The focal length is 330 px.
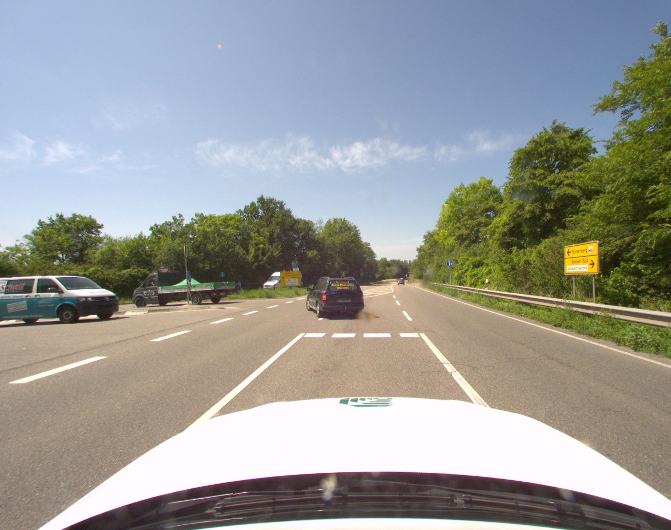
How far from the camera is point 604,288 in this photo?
10280 millimetres

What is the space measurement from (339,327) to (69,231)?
1723 inches

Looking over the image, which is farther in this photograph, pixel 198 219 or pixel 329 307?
pixel 198 219

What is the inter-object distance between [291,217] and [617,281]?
53.0 meters

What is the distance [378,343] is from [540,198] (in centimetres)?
1714

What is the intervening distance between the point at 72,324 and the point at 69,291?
4.54 feet

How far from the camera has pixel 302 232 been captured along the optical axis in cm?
5759

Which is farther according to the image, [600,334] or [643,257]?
[643,257]

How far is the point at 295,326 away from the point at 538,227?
16460 mm

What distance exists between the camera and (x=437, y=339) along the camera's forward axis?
7508 mm

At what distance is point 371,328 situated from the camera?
9.15 meters

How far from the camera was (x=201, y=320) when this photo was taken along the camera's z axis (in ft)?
39.2

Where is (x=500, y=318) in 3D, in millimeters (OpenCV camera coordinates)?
(5717, 1810, 10765)

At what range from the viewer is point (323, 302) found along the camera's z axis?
36.9ft

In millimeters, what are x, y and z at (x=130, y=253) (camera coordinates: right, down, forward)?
(-21781, -1134, 36865)

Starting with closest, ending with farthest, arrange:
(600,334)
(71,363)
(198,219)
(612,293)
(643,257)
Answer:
1. (71,363)
2. (600,334)
3. (643,257)
4. (612,293)
5. (198,219)

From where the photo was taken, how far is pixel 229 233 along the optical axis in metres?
45.4

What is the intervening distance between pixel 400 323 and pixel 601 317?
5133 mm

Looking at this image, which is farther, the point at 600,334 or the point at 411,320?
the point at 411,320

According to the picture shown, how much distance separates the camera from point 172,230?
161 ft

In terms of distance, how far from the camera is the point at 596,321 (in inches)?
282

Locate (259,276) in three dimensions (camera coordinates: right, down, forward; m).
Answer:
(-10.66, 1.60, 47.80)

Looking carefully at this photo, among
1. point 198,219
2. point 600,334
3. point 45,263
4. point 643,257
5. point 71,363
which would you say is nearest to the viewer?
point 71,363
